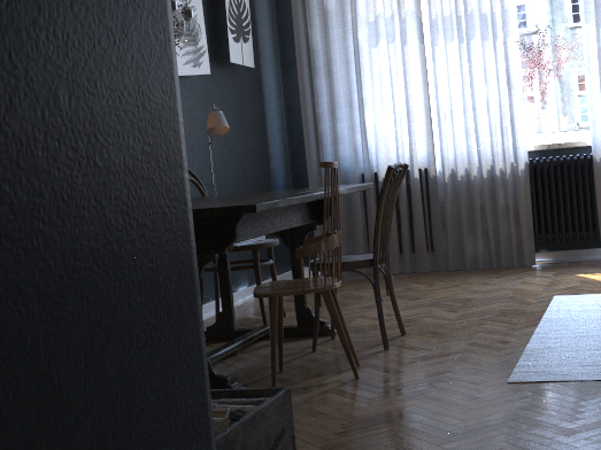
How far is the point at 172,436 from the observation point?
1.69 meters

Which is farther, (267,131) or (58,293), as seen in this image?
(267,131)

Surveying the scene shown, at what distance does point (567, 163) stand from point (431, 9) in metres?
1.41

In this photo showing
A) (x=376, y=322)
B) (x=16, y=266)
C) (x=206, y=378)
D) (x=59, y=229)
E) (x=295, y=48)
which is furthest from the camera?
(x=295, y=48)

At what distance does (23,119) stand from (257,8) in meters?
6.07

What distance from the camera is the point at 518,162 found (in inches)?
271

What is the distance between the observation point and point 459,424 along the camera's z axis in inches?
124

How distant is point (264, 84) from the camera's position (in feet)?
23.9

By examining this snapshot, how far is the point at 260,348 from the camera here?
191 inches

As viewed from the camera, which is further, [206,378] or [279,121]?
[279,121]

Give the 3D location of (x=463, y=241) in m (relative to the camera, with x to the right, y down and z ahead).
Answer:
(1.14, 0.12, 7.04)

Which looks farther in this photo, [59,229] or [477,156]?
[477,156]

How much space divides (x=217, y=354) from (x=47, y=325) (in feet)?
10.4

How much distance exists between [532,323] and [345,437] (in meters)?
1.90

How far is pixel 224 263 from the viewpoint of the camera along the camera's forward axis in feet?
16.9

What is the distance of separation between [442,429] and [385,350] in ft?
4.49

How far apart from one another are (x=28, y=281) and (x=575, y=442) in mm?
1926

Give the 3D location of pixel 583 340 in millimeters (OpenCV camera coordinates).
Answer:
(1189, 487, 4210)

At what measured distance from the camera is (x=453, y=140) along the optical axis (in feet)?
23.0

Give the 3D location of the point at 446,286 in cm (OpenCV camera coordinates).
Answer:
(92, 39, 637)

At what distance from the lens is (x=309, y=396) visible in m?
3.74

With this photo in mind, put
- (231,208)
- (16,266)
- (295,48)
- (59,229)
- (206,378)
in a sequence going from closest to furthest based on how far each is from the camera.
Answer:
1. (16,266)
2. (59,229)
3. (206,378)
4. (231,208)
5. (295,48)

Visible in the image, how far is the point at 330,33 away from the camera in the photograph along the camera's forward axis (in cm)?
731
